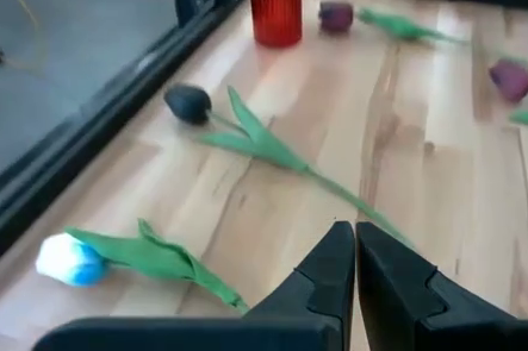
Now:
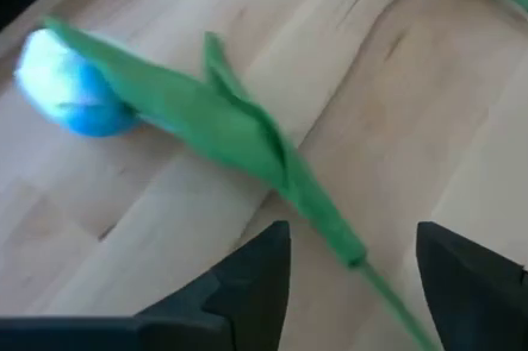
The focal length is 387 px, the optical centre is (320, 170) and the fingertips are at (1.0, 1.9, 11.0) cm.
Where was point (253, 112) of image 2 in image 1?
[171, 246]
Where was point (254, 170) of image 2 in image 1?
[175, 272]
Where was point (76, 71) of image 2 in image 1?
[79, 249]
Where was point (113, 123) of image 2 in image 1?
[97, 273]
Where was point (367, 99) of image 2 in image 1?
[232, 232]
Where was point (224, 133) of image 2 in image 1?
[157, 259]
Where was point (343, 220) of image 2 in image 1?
[225, 284]
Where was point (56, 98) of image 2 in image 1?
[69, 264]
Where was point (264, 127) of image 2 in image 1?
[178, 252]
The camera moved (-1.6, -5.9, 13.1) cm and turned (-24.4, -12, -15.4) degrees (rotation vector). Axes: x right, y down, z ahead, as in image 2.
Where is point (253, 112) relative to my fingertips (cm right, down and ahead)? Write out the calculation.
In image 1: (171, 246)
Lens distortion: small
Corrected for the turn = (171, 246) rotated by (24.4, 12, 15.4) degrees = (264, 50)
Disparity in y = 50 − 112 = -62 px
Pixels from centre = 50 − 170 = -120 px
Depth = (focal length × move down − pixels from centre × move ahead) ÷ disparity = (387 × (-5.9) − (-120) × 13.1) ÷ (-62) = (-2283.3 − (-1572)) ÷ (-62) = -711.3 ÷ (-62) = 11.5 cm
Right of the camera = (x − centre x) × depth ÷ focal length = (253 − 320) × 11.5 ÷ 387 = -2.0 cm
Down from the camera = (y − centre y) × depth ÷ focal length = (112 − 170) × 11.5 ÷ 387 = -1.7 cm
Offset = (right, down, depth) − fingertips = (-2.0, -1.7, 11.5) − (1.0, 1.9, 11.0) = (-3.0, -3.6, 0.5) cm
Between the fingers? no
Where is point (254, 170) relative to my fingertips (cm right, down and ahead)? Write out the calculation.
In image 1: (175, 272)
Lens distortion: small
Corrected for the turn = (175, 272) rotated by (24.4, 12, 15.4) degrees = (264, 75)
Disparity in y = 75 − 170 = -95 px
Pixels from centre = 75 − 170 = -95 px
Depth = (focal length × move down − pixels from centre × move ahead) ÷ disparity = (387 × (-5.9) − (-95) × 13.1) ÷ (-95) = (-2283.3 − (-1244.5)) ÷ (-95) = -1038.8 ÷ (-95) = 10.9 cm
Right of the camera = (x − centre x) × depth ÷ focal length = (254 − 320) × 10.9 ÷ 387 = -1.9 cm
Down from the camera = (y − centre y) × depth ÷ focal length = (170 − 170) × 10.9 ÷ 387 = 0.0 cm
Offset = (right, down, depth) − fingertips = (-1.9, 0.0, 10.9) − (1.0, 1.9, 11.0) = (-2.9, -1.9, -0.1) cm
Between the fingers? no
